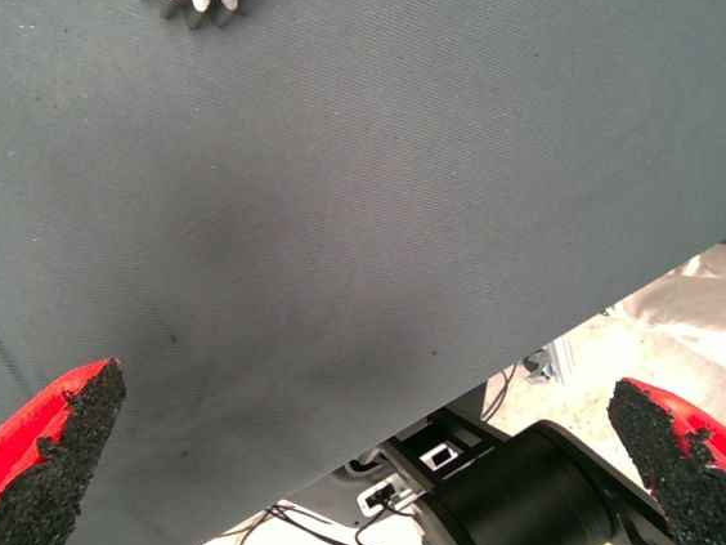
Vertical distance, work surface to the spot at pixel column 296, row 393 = 0.0 cm
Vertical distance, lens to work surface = 17.2 cm
